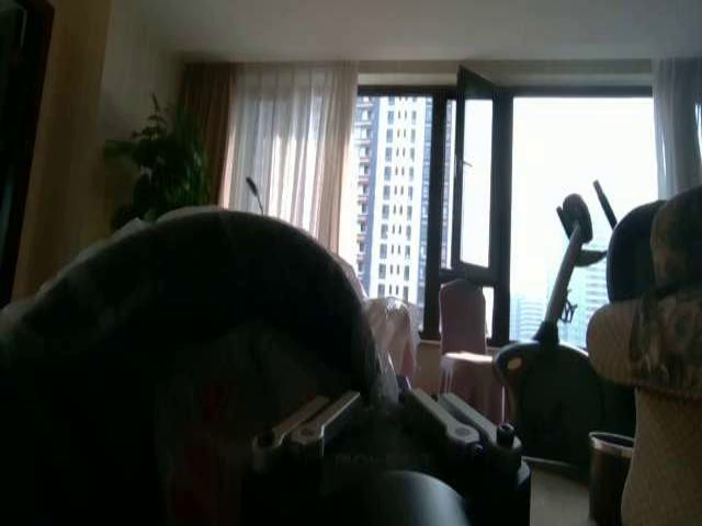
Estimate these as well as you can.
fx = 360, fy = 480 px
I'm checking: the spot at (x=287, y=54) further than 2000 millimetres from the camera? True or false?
true

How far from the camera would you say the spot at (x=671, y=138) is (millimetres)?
approximately 2988 millimetres

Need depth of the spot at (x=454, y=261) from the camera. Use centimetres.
approximately 306.0 centimetres

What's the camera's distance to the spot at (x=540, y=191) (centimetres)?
approximately 329.0 centimetres

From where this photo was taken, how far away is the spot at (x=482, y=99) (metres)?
approximately 3.372 metres

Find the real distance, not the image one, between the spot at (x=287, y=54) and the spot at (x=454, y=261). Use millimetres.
approximately 2145 millimetres

